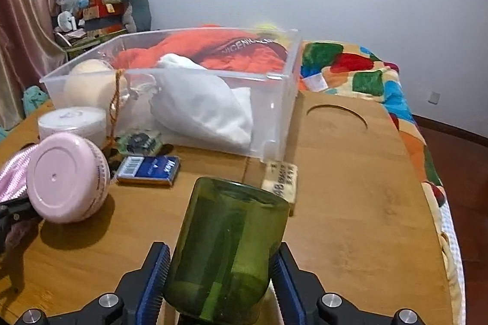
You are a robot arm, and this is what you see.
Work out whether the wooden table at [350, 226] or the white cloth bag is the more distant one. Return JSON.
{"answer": "white cloth bag"}

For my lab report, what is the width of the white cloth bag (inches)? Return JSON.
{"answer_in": 3.3}

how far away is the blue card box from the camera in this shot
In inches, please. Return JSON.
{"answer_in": 8.0}

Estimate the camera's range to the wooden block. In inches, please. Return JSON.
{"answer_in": 7.2}

